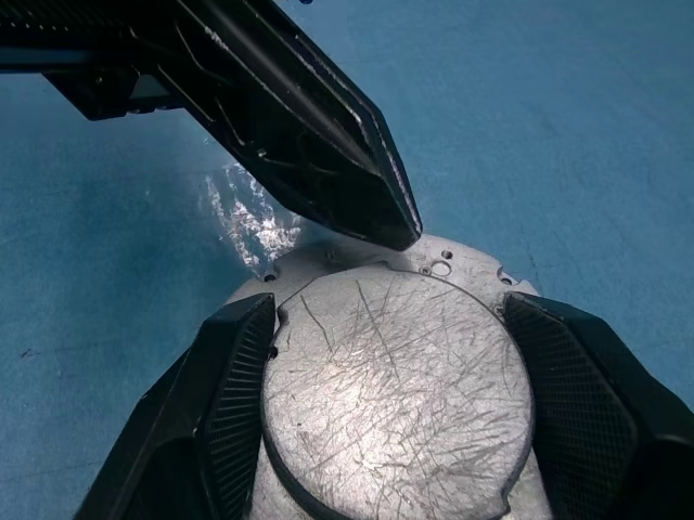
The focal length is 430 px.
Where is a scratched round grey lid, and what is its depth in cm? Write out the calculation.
Pixel: (398, 401)
Endpoints: (264, 392), (530, 392)
Apparent size = 530 - 264 = 266 px
True size ≈ 5.1 cm
Distance from the camera = focal length * true size / apparent size = 430 * 5.1 / 266 = 8.2 cm
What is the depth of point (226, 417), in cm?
6.7
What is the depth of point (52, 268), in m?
0.148
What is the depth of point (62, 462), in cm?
11.5
